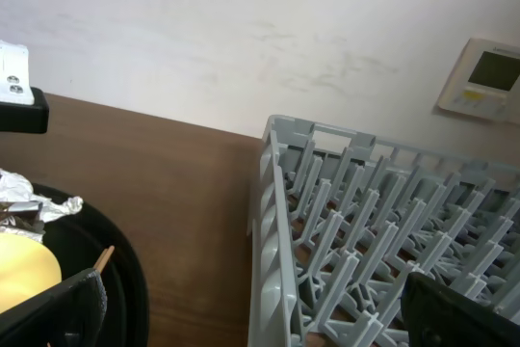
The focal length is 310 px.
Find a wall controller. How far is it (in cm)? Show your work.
Position in the image: (499, 90)
Opposite edges: (496, 120), (513, 46)
Span in the image = √((513 − 496)² + (120 − 46)²) = 76 px
Real span ≈ 12.9 cm
Depth = focal length × real span / span in the image = 310 × 12.9 / 76 = 52.6 cm
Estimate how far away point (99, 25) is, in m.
0.535
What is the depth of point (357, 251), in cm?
37.4
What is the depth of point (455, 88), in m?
0.555
